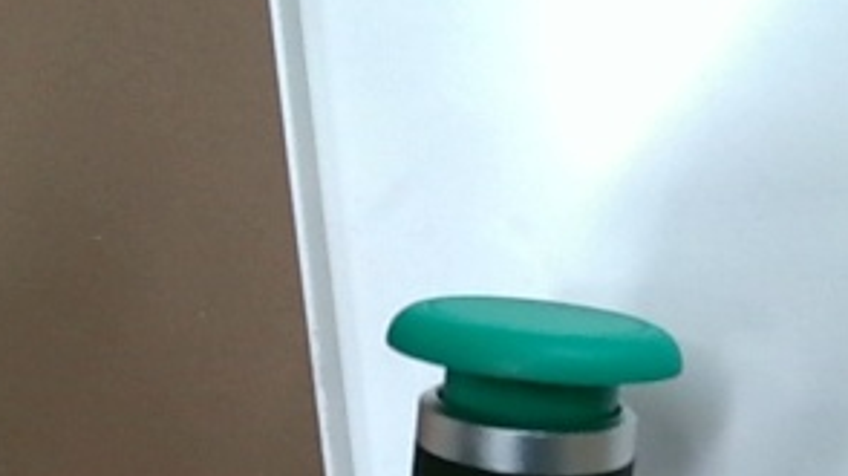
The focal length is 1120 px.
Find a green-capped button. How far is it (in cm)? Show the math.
Position in the image: (535, 364)
Edges: (400, 350), (661, 379)
Span in the image = sqrt((661 - 400)^2 + (379 - 350)^2) = 263 px
Actual span ≈ 3.5 cm
Depth = focal length * actual span / span in the image = 1120 * 3.5 / 263 = 14.9 cm
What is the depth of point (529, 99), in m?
0.210
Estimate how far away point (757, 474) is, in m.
0.211
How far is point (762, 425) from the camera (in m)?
0.209
